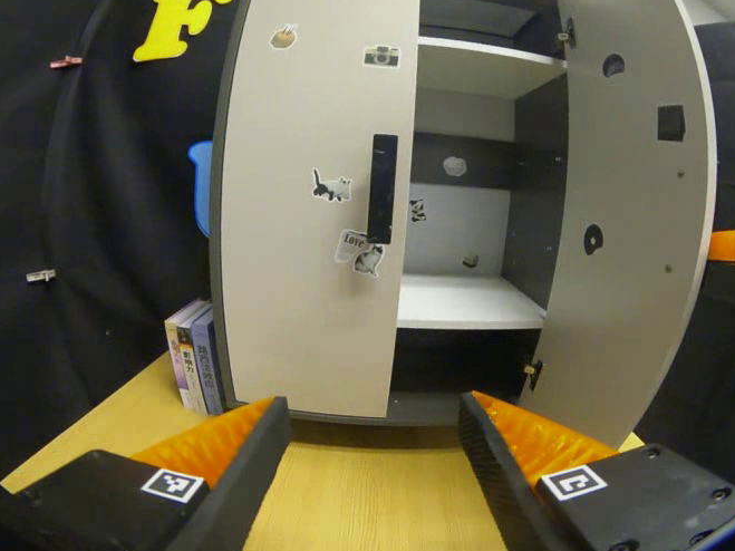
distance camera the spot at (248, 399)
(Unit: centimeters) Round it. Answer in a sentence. The camera is separated from the spot at (248, 399) by 56 cm.
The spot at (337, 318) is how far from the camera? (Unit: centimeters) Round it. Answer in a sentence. In camera coordinates, the spot at (337, 318) has a depth of 50 cm.
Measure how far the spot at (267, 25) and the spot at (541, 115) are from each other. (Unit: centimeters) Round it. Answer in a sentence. The segment joining the spot at (267, 25) and the spot at (541, 115) has a length of 49 cm.
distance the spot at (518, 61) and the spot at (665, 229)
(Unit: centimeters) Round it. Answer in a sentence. The estimated distance from the spot at (665, 229) to the spot at (518, 61) is 37 cm.
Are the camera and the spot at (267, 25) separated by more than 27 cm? yes
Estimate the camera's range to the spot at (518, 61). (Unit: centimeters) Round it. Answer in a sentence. The spot at (518, 61) appears at a camera distance of 42 cm.
